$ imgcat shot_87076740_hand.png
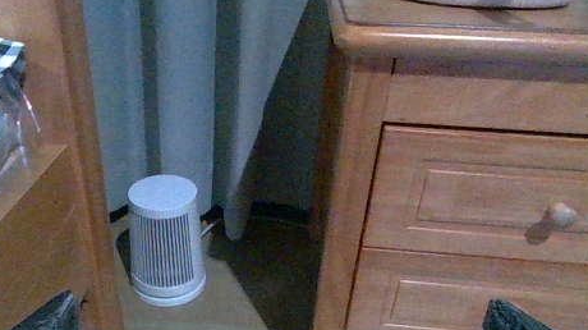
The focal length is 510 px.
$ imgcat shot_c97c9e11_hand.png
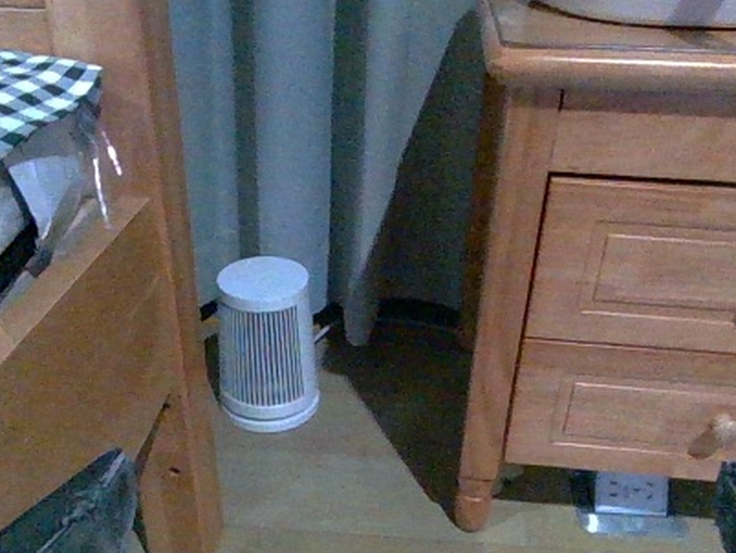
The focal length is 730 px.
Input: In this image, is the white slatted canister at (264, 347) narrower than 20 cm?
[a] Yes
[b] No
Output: a
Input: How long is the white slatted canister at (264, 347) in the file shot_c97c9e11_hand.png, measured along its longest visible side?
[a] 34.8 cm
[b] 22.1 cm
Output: b
